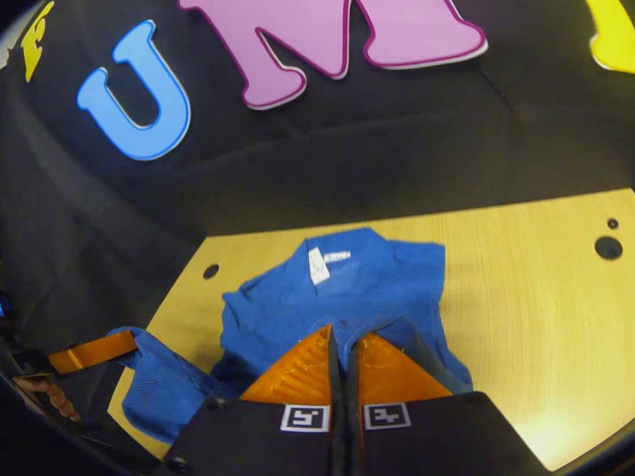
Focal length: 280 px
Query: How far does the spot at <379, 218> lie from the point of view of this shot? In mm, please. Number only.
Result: 550
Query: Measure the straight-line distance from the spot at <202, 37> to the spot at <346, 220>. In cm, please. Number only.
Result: 48.8
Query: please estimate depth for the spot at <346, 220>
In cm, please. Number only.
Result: 58.0
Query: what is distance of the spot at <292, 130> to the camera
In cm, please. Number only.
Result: 40.0
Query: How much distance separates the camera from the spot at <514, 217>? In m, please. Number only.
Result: 0.406
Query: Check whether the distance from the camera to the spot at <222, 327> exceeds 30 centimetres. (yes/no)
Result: Yes.
